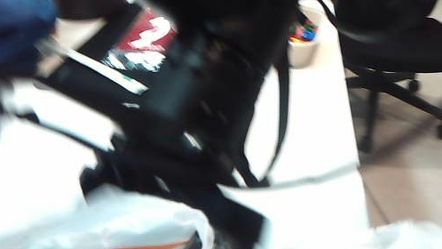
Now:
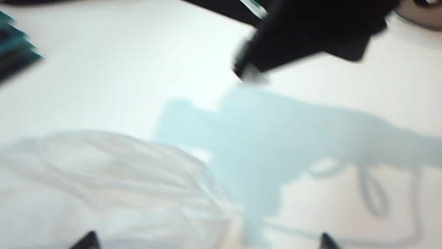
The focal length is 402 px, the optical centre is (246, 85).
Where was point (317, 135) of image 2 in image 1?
hidden
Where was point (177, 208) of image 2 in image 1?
out of view
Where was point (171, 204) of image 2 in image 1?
out of view
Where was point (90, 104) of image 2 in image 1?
out of view
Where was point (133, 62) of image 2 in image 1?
out of view
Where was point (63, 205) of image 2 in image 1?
out of view
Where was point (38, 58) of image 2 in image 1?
out of view
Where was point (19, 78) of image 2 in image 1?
out of view
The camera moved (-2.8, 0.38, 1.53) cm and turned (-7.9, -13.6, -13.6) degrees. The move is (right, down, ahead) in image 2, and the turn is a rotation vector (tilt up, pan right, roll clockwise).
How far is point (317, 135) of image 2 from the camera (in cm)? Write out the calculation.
In image 1: hidden, so can't triangulate
Depth ≈ 41.0 cm
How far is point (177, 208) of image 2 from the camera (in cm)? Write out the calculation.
In image 1: out of view, so can't triangulate
Depth ≈ 33.1 cm
